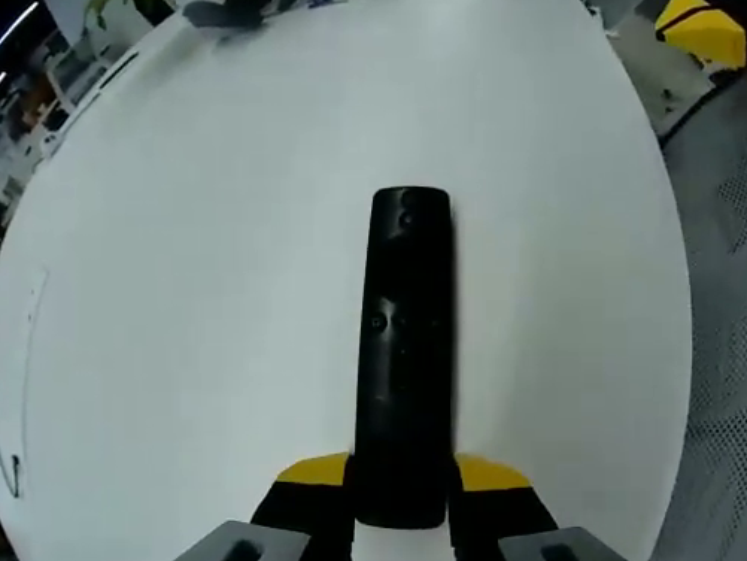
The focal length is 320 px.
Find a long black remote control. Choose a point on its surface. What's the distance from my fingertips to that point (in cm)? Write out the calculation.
Where the fingertips would meet: pixel (400, 418), depth ≈ 12.4 cm
Long black remote control: pixel (401, 460), depth ≈ 10.5 cm
Ahead = object depth − fingertip depth = 10.5 − 12.4 = -1.9 cm
Right of the fingertips ≈ 0.1 cm
Down from the fingertips ≈ 0.9 cm
Straight-line distance = √(ahead² + right² + down²) = √((-1.9)² + 0.1² + 0.9²) = 2.1 cm
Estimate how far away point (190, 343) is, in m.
0.145
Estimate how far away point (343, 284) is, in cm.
15.1
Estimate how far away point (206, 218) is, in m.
0.168
